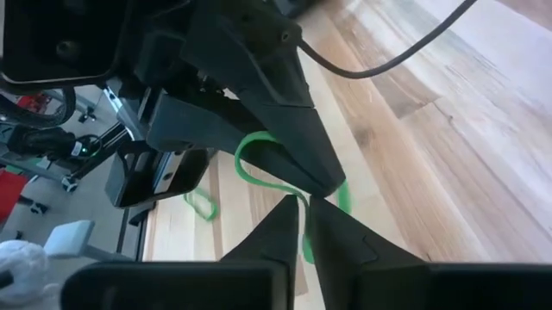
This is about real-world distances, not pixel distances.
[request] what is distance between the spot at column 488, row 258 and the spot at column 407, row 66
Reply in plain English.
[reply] The actual distance between the spot at column 488, row 258 and the spot at column 407, row 66 is close to 19.2 centimeters.
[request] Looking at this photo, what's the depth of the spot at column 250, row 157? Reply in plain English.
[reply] The spot at column 250, row 157 has a depth from the camera of 11.5 centimeters.
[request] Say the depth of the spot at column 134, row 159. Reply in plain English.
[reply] From the viewpoint of this photo, the spot at column 134, row 159 is 14.3 centimeters away.
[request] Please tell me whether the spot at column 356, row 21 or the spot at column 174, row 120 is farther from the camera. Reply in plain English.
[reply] Measured from the camera, the farther of the spot at column 356, row 21 and the spot at column 174, row 120 is the spot at column 356, row 21.
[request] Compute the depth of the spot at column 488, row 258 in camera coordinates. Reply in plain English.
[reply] The camera is separated from the spot at column 488, row 258 by 17.7 centimeters.
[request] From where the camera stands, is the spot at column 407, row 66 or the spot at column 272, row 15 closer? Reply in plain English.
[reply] Measured from the camera, the closer of the spot at column 407, row 66 and the spot at column 272, row 15 is the spot at column 272, row 15.
